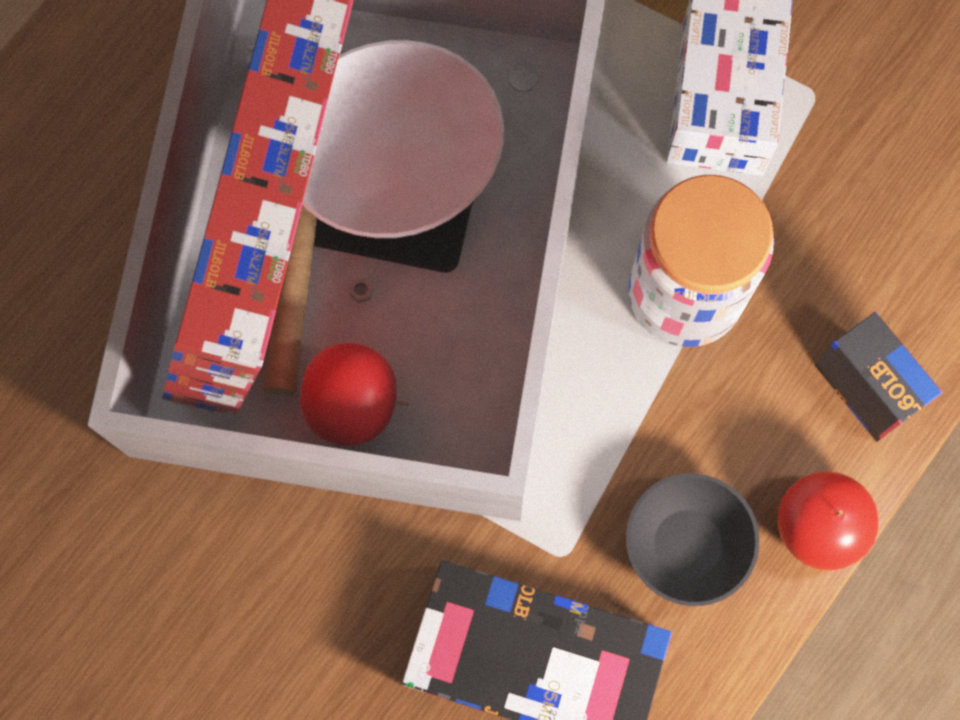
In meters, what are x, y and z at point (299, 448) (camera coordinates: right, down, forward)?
(-0.122, 0.060, 1.031)

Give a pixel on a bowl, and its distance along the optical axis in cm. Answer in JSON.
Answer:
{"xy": [403, 140], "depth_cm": 118.8}

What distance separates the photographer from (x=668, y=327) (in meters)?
1.125

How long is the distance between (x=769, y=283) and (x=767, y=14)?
8.07 inches

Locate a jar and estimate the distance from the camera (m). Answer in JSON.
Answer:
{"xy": [700, 259], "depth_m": 1.029}

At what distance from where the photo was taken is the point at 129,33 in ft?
4.057

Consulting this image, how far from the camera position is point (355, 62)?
118.6 cm

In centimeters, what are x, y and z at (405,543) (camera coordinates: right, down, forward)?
(-5.5, 13.7, 113.6)

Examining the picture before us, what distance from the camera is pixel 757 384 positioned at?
1.162 meters

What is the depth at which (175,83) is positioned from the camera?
1096 mm

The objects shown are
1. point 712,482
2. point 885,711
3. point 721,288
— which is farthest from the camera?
point 885,711

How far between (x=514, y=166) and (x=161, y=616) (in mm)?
438

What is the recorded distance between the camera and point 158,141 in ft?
3.561

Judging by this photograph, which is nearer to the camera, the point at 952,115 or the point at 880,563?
the point at 952,115

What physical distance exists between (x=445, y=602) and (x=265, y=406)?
208mm

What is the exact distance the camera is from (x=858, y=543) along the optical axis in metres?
1.075

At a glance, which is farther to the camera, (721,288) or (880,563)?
(880,563)

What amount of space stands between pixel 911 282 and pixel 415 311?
384mm

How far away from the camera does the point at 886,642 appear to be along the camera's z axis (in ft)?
6.523
